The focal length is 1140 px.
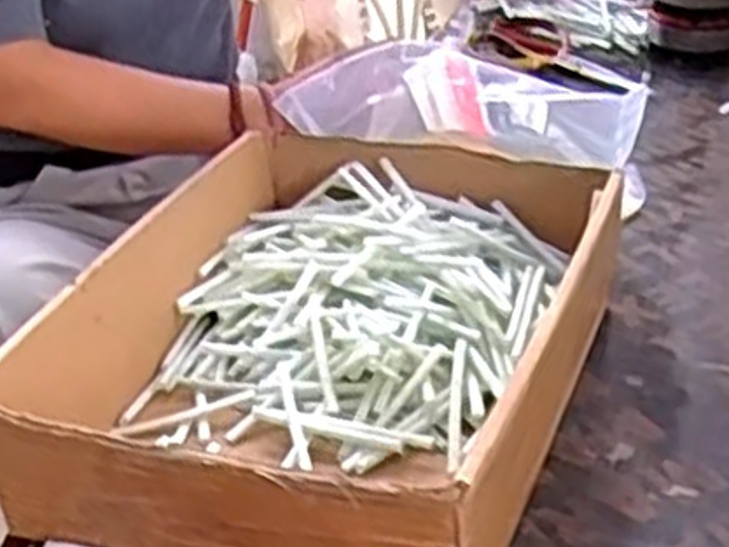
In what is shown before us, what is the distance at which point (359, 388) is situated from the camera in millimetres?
606

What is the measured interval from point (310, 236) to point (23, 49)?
0.998 feet

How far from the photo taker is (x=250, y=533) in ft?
1.574

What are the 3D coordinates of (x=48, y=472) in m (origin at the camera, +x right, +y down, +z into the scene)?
(-0.153, 0.096, 0.539)

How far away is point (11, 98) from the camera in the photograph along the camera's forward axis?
85.0 centimetres

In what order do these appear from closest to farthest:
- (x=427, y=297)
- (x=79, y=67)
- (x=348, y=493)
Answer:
(x=348, y=493), (x=427, y=297), (x=79, y=67)

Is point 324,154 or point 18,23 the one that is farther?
point 18,23

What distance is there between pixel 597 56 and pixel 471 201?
0.416m

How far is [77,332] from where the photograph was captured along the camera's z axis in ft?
1.889

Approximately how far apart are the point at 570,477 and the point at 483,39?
620 millimetres

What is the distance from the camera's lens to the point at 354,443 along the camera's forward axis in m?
0.586

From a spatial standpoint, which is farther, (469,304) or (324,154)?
(324,154)

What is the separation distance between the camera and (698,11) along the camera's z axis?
3.429ft

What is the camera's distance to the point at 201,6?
1.017 metres

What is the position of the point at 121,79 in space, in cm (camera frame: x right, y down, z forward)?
(-19.1, -15.3, 89.3)

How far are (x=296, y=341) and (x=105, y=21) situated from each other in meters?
0.434

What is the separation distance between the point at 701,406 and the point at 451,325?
5.46 inches

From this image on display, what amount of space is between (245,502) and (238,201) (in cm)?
29.5

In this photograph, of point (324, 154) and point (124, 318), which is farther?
point (324, 154)

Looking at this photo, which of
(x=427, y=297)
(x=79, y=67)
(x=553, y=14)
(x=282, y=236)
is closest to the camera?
(x=427, y=297)

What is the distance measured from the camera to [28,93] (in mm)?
844

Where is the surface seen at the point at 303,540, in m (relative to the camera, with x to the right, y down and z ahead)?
(-0.025, 0.112, 0.472)

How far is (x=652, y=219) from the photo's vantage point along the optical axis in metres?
0.805
